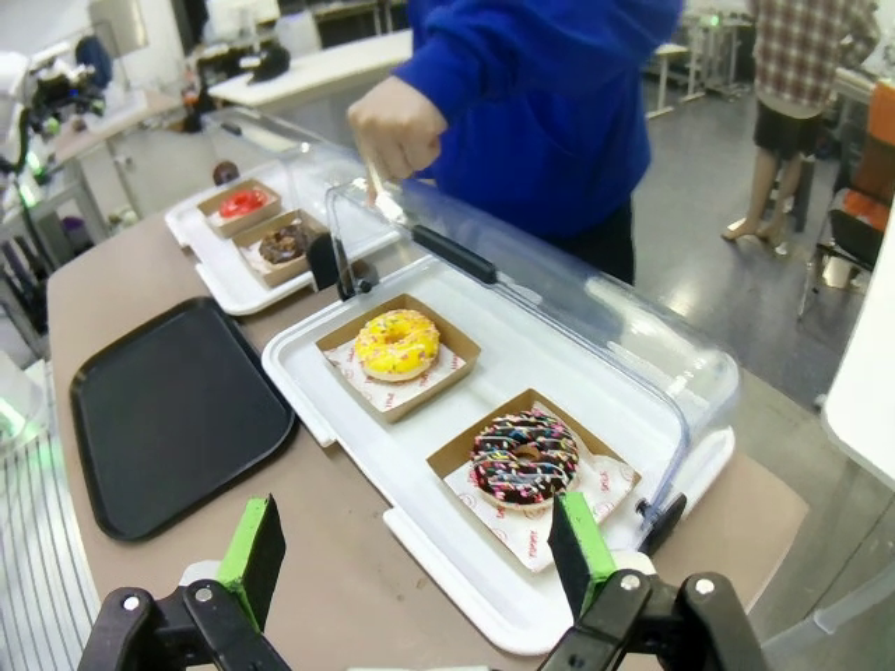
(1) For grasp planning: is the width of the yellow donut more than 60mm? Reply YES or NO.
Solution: YES
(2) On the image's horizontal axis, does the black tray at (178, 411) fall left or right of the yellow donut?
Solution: left
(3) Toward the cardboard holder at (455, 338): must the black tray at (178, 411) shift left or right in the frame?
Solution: right
